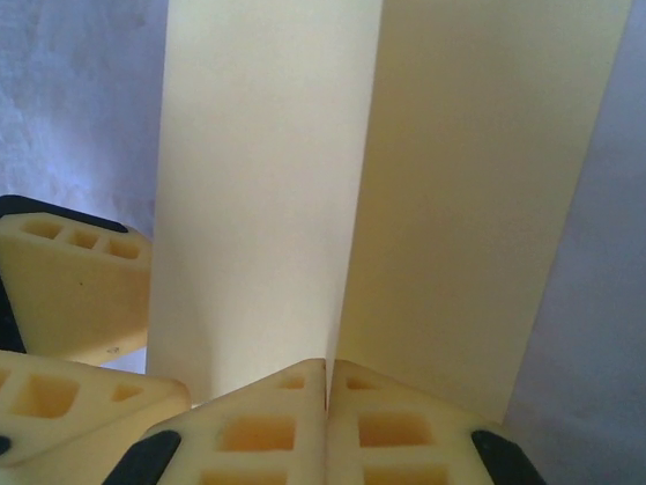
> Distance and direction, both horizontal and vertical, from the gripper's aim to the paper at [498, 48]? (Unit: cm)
Right 2.9 centimetres, up 6.4 centimetres
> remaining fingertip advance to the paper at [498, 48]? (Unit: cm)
1.1 centimetres
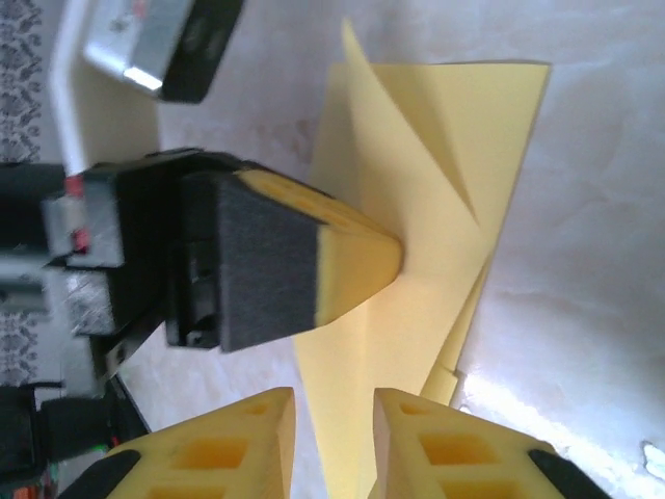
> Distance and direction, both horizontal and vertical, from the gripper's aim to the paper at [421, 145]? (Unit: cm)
Right 3.2 centimetres, up 4.4 centimetres
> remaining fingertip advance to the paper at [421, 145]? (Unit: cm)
8.1 centimetres
